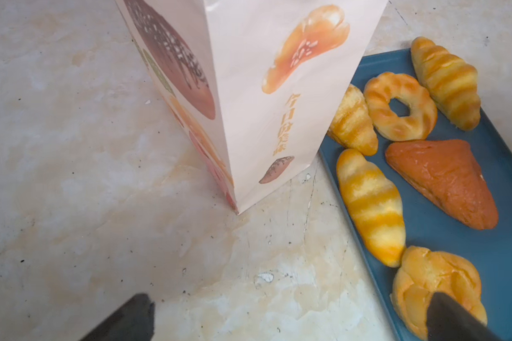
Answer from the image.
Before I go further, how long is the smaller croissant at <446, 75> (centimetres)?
My estimate is 14.6 cm.

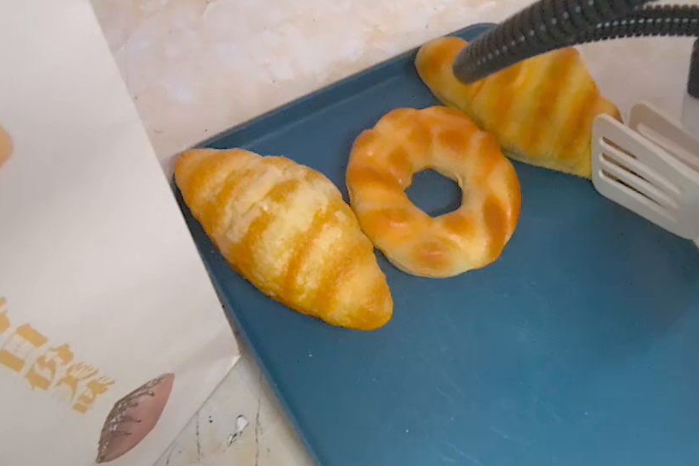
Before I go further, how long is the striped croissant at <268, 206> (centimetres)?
My estimate is 11.4 cm.

